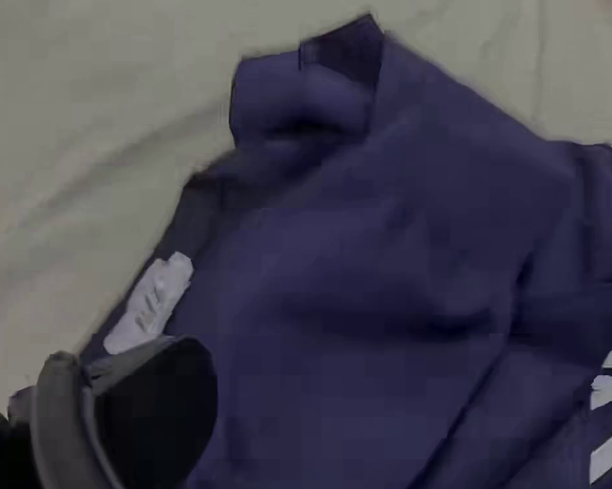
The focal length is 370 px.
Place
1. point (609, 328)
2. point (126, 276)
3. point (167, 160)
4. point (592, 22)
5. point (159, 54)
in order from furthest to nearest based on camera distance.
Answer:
point (592, 22)
point (159, 54)
point (167, 160)
point (126, 276)
point (609, 328)

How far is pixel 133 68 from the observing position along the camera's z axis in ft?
0.85

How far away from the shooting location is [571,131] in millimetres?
242

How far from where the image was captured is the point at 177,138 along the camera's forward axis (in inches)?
8.88

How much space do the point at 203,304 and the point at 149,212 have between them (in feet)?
0.21

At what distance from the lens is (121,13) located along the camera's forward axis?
11.92 inches

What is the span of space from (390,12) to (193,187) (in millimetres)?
271

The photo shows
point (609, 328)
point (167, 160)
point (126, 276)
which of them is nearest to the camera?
point (609, 328)

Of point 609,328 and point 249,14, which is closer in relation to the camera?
point 609,328

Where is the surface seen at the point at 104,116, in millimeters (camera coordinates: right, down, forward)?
(-147, -78, 233)

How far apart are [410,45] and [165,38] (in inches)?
8.62

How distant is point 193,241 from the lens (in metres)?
0.19

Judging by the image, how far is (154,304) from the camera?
17.6cm

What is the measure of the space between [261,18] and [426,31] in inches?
6.29

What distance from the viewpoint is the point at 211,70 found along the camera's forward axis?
0.26 meters

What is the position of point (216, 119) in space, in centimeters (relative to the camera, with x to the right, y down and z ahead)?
(-6.2, -7.8, 23.4)

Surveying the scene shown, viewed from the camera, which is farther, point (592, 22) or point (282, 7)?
point (592, 22)

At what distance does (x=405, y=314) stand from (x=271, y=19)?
28.2 centimetres

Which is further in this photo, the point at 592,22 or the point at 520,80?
the point at 592,22

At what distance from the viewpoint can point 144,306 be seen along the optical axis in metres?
0.18

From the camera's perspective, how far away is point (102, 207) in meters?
0.20

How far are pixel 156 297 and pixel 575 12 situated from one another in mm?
670

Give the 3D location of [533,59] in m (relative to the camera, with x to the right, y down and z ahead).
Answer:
(0.227, -0.188, 0.296)
